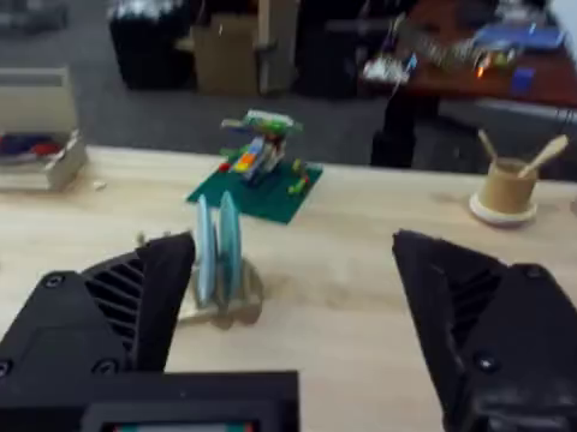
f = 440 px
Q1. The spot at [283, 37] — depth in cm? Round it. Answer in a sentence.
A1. The range from the camera to the spot at [283, 37] is 312 cm.

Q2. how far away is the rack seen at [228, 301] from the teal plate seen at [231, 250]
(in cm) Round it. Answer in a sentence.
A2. A string stretched from the teal plate seen at [231, 250] to the rack seen at [228, 301] would measure 7 cm.

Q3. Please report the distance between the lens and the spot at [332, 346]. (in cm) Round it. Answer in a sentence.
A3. The distance from the camera to the spot at [332, 346] is 44 cm.

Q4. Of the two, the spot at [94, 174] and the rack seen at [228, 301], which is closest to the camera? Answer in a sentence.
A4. Between the spot at [94, 174] and the rack seen at [228, 301], the one that comes first in depth is the rack seen at [228, 301].

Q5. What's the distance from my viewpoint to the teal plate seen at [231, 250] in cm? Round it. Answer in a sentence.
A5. The picture puts the teal plate seen at [231, 250] at a depth of 41 cm.

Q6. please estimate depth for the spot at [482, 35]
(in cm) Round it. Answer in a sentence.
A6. As far as I can tell, the spot at [482, 35] is 165 cm from the camera.

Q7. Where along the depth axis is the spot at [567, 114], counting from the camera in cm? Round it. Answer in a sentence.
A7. Measured from the camera, the spot at [567, 114] is 290 cm away.

